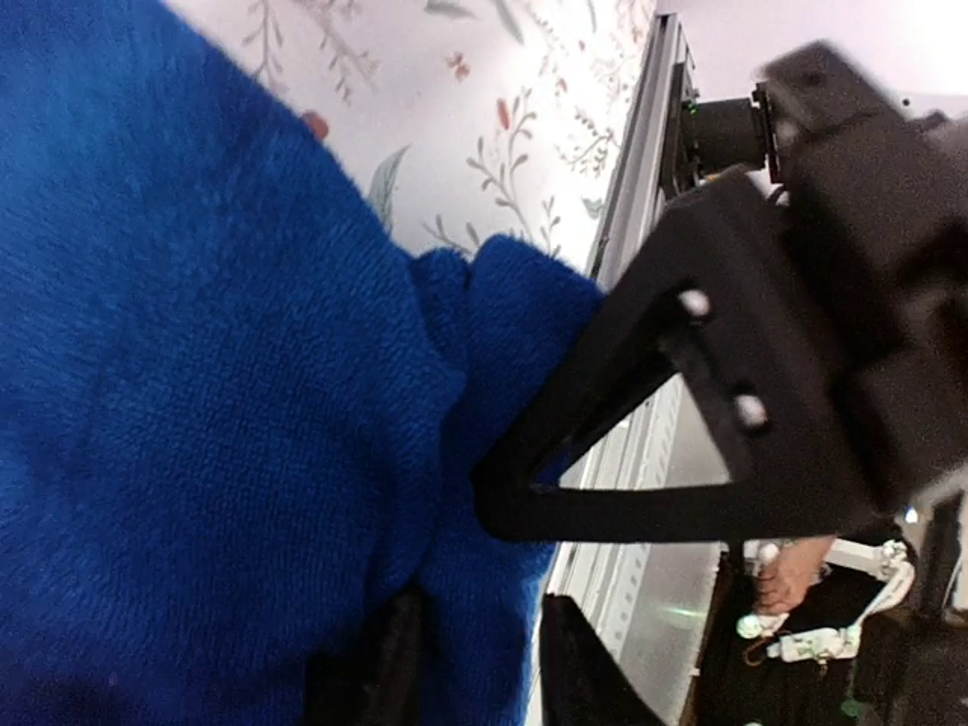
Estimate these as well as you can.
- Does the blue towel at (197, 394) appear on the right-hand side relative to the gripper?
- no
